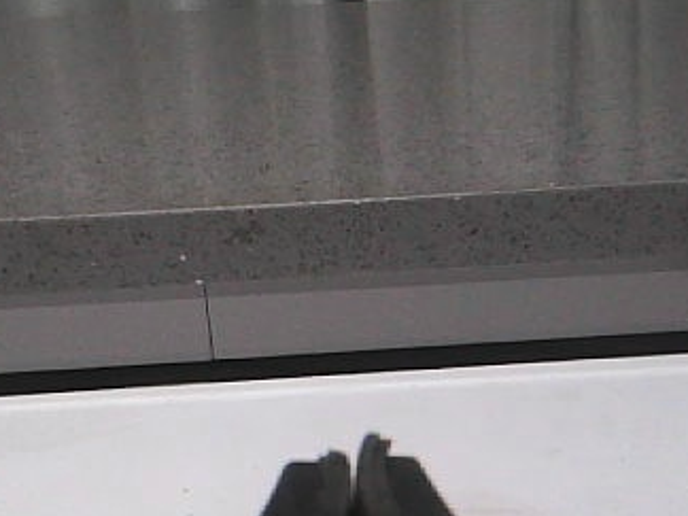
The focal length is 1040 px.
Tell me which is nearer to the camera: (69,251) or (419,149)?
(69,251)

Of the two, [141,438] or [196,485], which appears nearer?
[196,485]

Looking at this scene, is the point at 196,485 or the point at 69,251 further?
the point at 69,251

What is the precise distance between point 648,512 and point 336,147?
0.893ft

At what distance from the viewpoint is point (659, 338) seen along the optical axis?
54.8 centimetres

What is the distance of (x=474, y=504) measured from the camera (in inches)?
17.14

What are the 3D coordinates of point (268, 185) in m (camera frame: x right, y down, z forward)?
(-0.039, -0.037, 0.534)

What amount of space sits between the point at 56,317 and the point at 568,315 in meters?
0.27

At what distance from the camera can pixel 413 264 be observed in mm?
518

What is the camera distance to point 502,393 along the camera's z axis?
51.8 cm

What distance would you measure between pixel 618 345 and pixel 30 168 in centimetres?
33.7

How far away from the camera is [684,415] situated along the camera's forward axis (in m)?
0.49

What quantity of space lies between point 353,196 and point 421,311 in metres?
0.07

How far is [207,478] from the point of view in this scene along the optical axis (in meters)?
0.46

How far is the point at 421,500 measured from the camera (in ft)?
0.35

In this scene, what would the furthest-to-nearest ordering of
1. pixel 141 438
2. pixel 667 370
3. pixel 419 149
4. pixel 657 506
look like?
pixel 419 149 → pixel 667 370 → pixel 141 438 → pixel 657 506

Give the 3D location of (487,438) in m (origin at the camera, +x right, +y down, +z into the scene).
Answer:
(0.066, 0.084, 0.480)

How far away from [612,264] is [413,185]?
10.7 cm

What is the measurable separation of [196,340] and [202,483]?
0.10 m

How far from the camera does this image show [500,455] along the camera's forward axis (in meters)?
0.47

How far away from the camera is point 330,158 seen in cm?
57.7

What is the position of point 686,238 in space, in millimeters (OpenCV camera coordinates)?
(169, -9, 513)

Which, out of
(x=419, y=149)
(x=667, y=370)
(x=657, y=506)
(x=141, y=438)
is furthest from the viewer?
(x=419, y=149)
